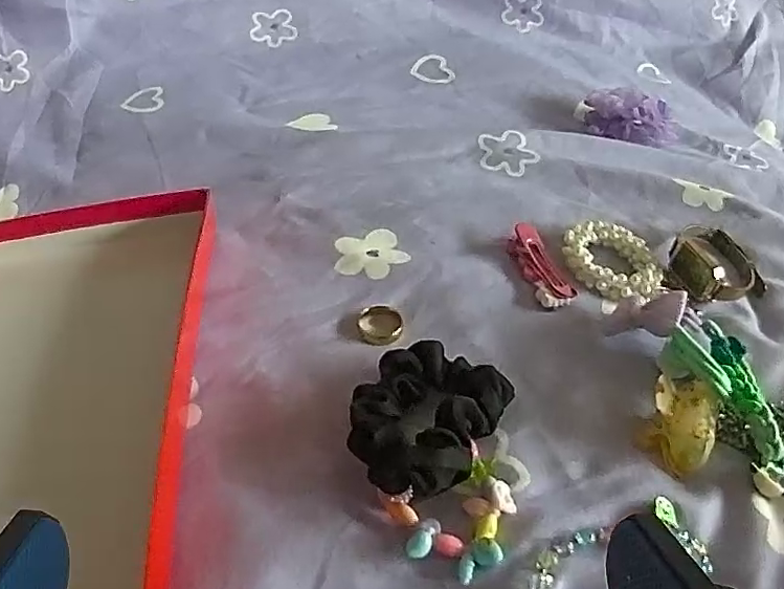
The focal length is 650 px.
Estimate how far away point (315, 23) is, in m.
0.55
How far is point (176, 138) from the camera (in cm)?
45.5
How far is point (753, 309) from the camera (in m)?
0.33
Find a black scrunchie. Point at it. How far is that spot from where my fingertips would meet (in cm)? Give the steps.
Where the fingertips would meet: pixel (336, 501), depth ≈ 13.1 cm
Black scrunchie: pixel (428, 464), depth ≈ 22.5 cm
Ahead = object depth − fingertip depth = 22.5 − 13.1 = 9.4 cm
Right of the fingertips ≈ 3.2 cm
Down from the fingertips ≈ 1.2 cm
Total distance = √(ahead² + right² + down²) = √(9.4² + 3.2² + 1.2²) = 10.0 cm
